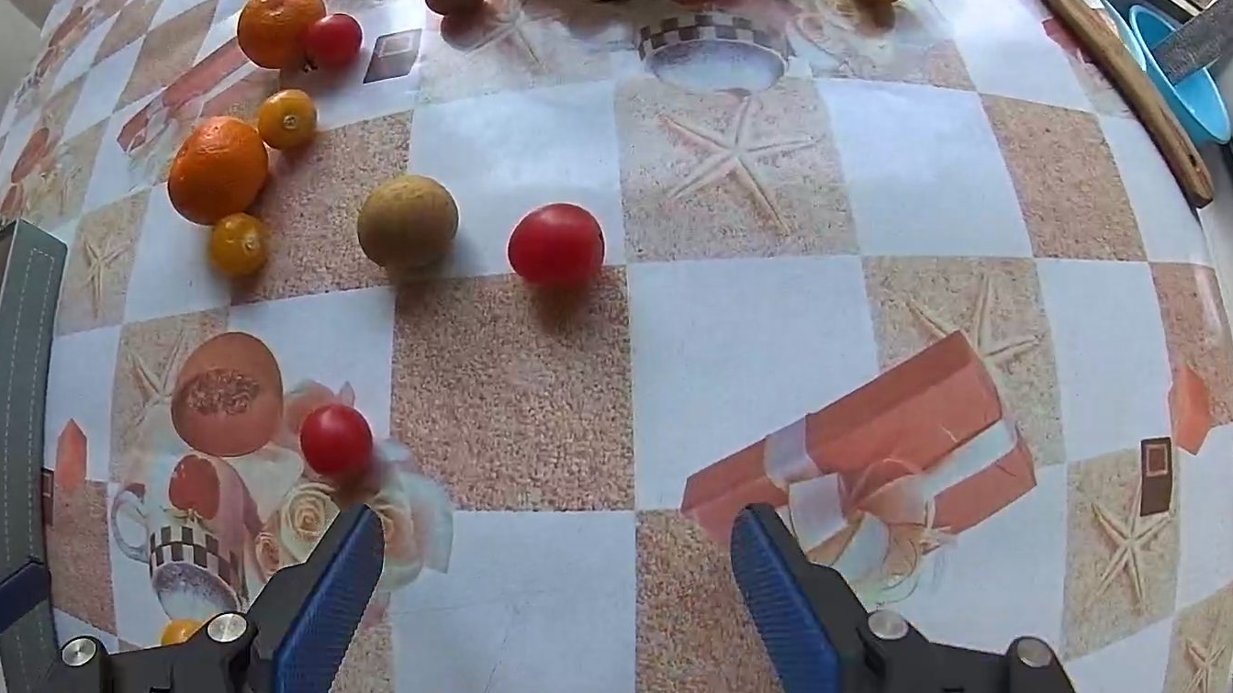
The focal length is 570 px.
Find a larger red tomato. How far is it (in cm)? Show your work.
Location: (556, 245)
Opposite edges: (508, 242), (605, 250)
Span in the image = sqrt((605 - 508)^2 + (250 - 242)^2) = 97 px
Physical span: about 2.4 cm
Depth = focal length * physical span / span in the image = 570 * 2.4 / 97 = 14.1 cm
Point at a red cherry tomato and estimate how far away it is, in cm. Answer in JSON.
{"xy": [335, 439], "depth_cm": 13.5}
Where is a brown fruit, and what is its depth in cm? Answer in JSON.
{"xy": [408, 222], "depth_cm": 13.6}
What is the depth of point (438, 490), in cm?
14.3
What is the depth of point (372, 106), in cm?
17.4
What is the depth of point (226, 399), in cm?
16.1
